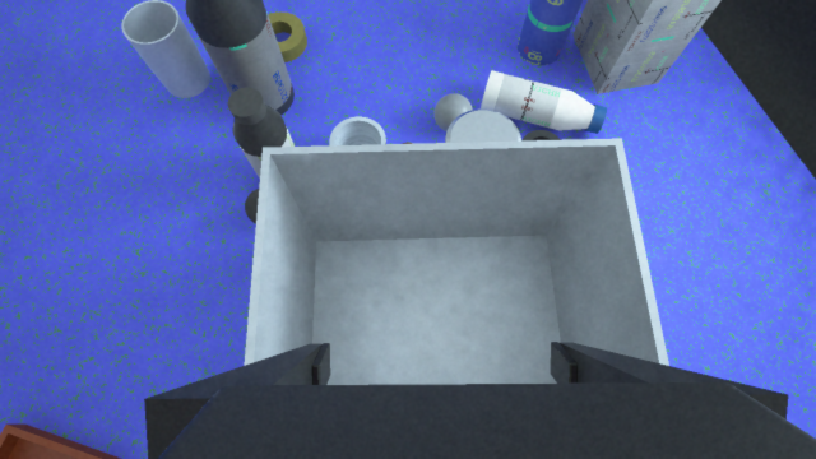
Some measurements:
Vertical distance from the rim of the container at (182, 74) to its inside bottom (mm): 87 millimeters
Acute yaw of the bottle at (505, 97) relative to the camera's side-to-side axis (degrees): 18 deg
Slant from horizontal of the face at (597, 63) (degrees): 90 deg
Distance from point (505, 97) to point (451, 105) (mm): 61 millimeters
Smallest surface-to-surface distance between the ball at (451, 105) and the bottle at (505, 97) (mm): 11 millimeters
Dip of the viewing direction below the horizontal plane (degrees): 69 deg
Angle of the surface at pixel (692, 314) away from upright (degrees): 90 deg
